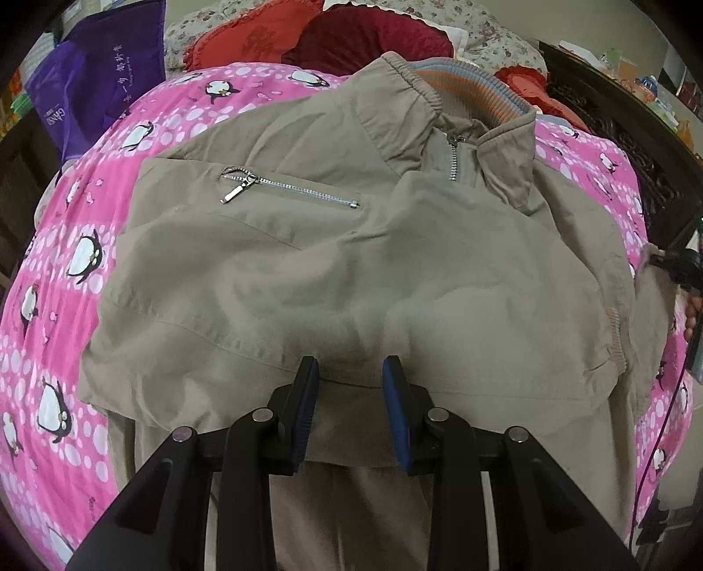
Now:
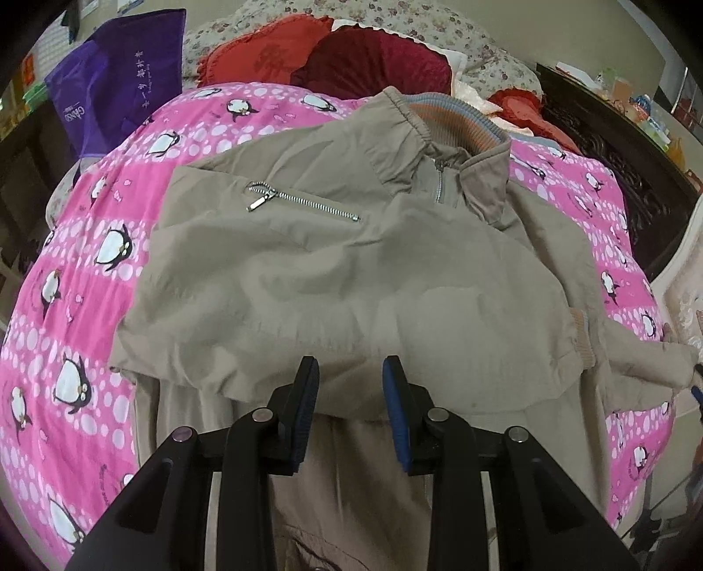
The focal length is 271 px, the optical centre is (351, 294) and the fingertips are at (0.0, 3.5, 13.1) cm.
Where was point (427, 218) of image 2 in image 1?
[444, 201]
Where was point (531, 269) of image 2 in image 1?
[564, 260]
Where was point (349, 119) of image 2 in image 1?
[342, 87]
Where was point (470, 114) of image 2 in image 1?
[485, 81]
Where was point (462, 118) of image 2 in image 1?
[475, 85]
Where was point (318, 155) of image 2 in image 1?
[306, 131]
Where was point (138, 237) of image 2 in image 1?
[108, 243]
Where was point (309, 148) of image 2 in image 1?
[294, 123]
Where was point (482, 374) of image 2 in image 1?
[509, 391]
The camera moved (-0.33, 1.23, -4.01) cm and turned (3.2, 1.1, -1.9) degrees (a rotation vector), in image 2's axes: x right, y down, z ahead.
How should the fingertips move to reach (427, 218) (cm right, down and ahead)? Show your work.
Match in image 1: (444, 201)
Lens distortion: too large to triangulate
Depth ~ 18.2 cm
Right of the camera ~ 5.4 cm
Down from the camera ~ -5.4 cm
From the fingertips = (right, down, depth) - fingertips = (5.4, -5.4, 18.2) - (0.0, 3.5, 13.1) = (5.4, -8.9, 5.1) cm
Between the fingers? no
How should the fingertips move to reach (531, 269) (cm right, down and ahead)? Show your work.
Match in image 1: (564, 260)
Lens distortion: too large to triangulate
Depth ~ 19.1 cm
Right of the camera ~ 15.2 cm
Down from the camera ~ -2.1 cm
From the fingertips = (right, down, depth) - fingertips = (15.2, -2.1, 19.1) - (0.0, 3.5, 13.1) = (15.2, -5.6, 6.0) cm
Between the fingers? no
